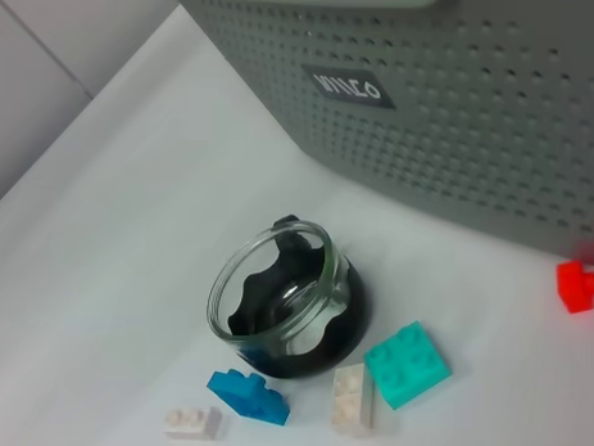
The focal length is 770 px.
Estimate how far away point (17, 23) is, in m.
0.80
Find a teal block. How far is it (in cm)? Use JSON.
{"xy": [408, 365], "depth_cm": 35.7}
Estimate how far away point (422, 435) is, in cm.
34.3
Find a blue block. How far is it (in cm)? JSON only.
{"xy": [248, 395], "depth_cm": 38.3}
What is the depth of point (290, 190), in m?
0.51
